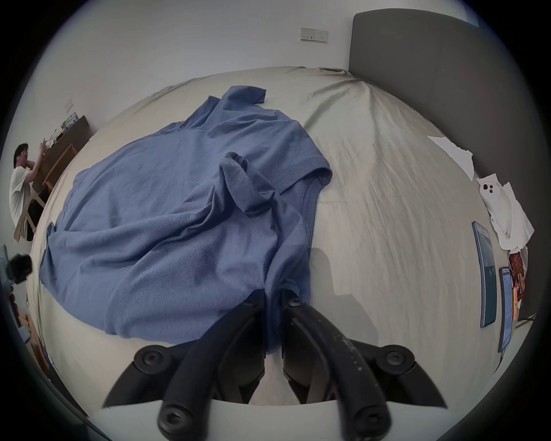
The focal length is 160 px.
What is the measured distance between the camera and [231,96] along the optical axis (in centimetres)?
24.7

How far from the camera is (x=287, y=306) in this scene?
82mm

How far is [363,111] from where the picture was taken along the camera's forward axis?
283 millimetres

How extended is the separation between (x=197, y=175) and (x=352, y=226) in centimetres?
17.2

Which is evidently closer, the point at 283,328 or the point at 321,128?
the point at 283,328

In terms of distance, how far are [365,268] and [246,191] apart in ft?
0.375

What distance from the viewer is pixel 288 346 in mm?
74

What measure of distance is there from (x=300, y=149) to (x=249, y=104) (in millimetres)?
201

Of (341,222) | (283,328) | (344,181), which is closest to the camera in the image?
(283,328)

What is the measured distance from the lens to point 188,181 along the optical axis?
167 millimetres

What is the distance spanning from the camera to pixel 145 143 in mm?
247

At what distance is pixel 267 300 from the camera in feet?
0.314

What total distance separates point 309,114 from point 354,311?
307 millimetres

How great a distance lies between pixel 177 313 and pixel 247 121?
244 mm

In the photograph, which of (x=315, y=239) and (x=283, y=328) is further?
(x=315, y=239)

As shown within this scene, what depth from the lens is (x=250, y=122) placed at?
0.675 feet

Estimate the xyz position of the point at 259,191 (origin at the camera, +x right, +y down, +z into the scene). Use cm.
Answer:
(-1.4, -2.5, 14.1)

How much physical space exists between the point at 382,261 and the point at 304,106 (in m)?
0.321

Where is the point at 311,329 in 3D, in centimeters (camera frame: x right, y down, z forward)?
(1.6, 4.8, 6.1)

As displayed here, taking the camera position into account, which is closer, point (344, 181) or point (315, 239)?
point (315, 239)

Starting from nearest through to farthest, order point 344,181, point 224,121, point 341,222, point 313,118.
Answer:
point 341,222, point 344,181, point 224,121, point 313,118

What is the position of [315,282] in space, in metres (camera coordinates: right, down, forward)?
(0.030, 0.046, 0.112)

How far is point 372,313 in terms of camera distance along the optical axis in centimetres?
9.7
